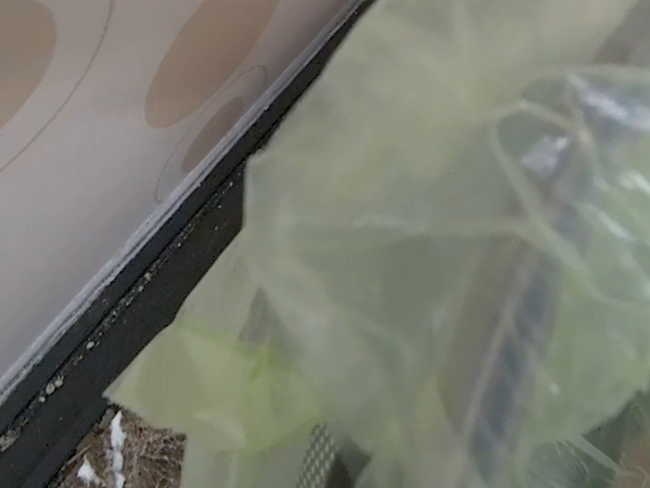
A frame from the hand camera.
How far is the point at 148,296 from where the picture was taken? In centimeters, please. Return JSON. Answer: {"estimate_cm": 43.4}
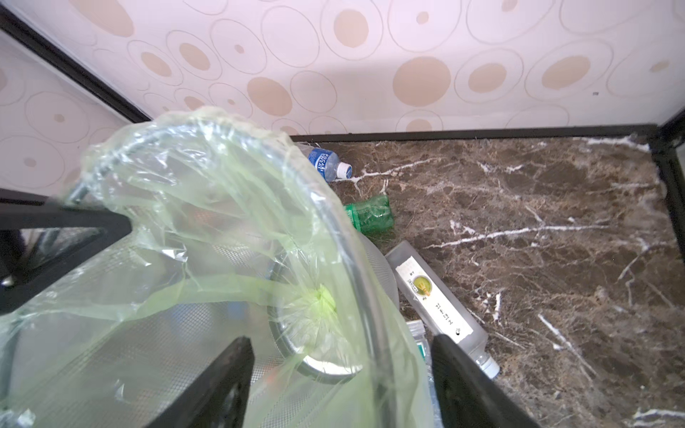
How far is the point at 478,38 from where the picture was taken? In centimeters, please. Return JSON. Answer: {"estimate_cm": 36.5}
